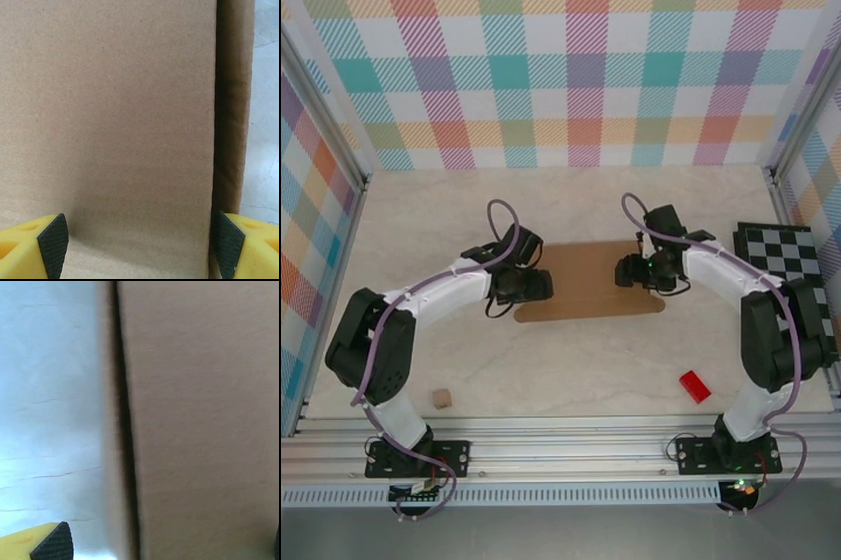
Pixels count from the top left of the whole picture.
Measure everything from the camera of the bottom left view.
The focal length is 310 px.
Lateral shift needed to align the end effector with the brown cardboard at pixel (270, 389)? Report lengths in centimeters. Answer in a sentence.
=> The arm's lateral step to align the jaws with the brown cardboard at pixel (270, 389) is 3.7 centimeters right.
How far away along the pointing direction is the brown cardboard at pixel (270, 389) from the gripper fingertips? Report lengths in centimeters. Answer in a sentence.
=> The forward distance from the fingertips along the tool axis to the brown cardboard at pixel (270, 389) is 4.2 centimeters.
